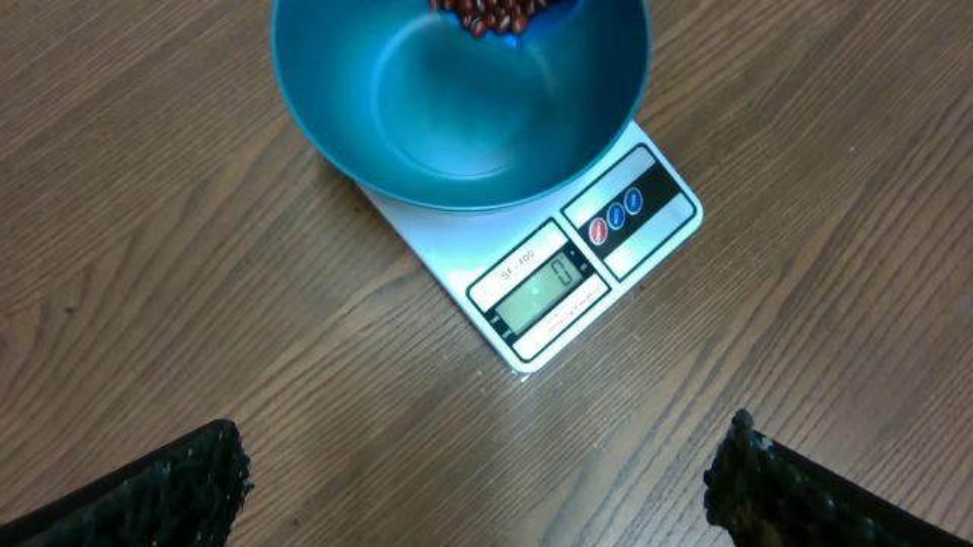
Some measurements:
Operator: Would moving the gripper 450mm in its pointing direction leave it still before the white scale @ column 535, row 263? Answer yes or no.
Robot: No.
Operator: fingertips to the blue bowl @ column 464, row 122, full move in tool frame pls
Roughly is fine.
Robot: 13mm to the left, then 27mm up, then 214mm forward.
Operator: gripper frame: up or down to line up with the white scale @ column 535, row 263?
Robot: Down.
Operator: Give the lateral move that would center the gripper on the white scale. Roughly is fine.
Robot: 28mm to the right.
